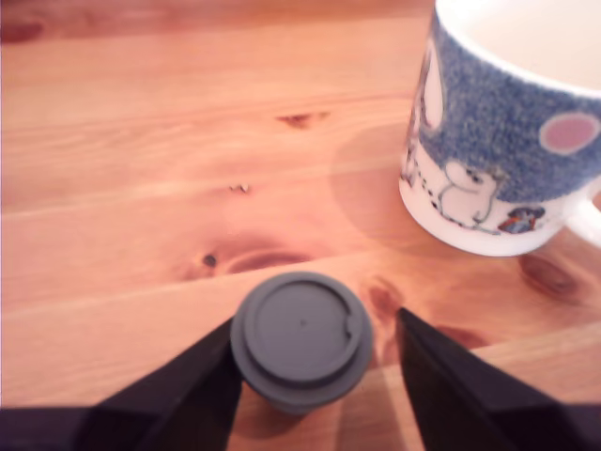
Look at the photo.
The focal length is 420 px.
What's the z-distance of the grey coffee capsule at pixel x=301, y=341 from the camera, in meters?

0.103 meters

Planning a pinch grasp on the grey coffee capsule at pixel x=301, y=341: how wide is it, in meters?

0.034 meters

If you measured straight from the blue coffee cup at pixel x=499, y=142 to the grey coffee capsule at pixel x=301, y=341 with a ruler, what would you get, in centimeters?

8.4 centimeters

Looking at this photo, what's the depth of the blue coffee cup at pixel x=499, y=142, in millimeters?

129 millimeters

